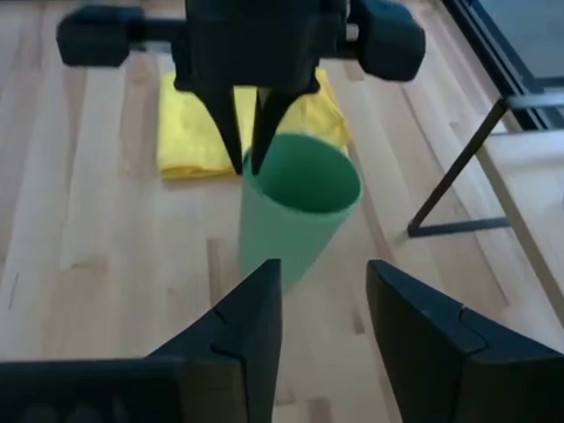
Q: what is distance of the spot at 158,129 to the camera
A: 44.6 centimeters
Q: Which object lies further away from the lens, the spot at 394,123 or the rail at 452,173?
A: the spot at 394,123
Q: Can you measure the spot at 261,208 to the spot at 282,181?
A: 6.1 centimeters
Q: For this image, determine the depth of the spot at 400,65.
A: 20.0 centimeters
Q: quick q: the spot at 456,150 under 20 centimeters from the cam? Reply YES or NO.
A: NO
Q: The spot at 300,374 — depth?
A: 31.6 centimeters
